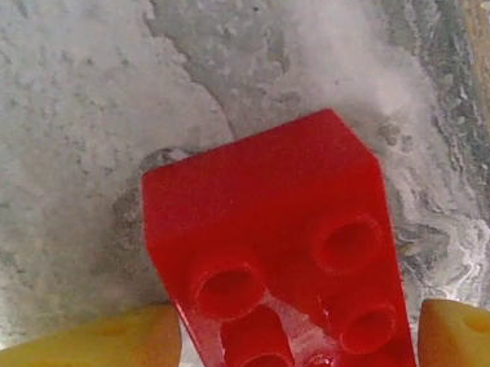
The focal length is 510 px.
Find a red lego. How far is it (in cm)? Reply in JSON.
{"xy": [269, 228], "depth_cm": 6.6}
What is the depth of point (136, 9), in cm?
6.8
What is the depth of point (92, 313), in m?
0.086
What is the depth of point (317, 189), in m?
0.066
